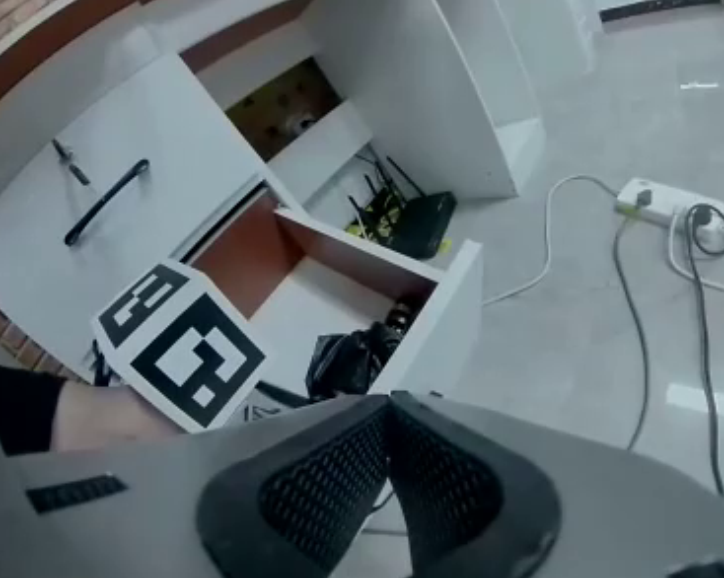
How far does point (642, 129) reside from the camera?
0.55m

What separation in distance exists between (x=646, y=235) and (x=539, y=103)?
880 mm

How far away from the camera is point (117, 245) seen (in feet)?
0.84

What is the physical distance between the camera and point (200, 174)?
0.956 feet

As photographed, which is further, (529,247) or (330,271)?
(529,247)

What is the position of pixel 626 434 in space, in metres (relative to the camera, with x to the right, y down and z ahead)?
(0.347, 0.212, 0.300)

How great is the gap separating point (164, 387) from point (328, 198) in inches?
32.99

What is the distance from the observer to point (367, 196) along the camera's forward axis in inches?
39.58

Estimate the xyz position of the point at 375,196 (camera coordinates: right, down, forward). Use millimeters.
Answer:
(47, -330, 1024)

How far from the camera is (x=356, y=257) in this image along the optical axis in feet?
1.06

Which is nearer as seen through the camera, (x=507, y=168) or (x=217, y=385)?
(x=217, y=385)

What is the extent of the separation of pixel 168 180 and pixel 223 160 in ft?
0.21

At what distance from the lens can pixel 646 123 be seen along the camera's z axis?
551mm

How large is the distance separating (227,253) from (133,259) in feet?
0.36

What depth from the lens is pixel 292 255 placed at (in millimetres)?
436

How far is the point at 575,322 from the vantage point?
17.18 inches

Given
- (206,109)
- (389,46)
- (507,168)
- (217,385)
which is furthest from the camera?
(507,168)

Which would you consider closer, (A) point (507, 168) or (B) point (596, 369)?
(B) point (596, 369)

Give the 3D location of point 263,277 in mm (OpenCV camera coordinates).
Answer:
(-139, -15, 413)

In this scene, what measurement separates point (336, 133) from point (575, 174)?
2.238 ft

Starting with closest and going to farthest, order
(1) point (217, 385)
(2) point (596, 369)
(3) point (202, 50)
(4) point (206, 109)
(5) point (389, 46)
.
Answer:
(1) point (217, 385) → (4) point (206, 109) → (2) point (596, 369) → (3) point (202, 50) → (5) point (389, 46)

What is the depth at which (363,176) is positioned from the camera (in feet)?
3.15

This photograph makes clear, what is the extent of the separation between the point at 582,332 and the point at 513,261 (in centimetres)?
22.4
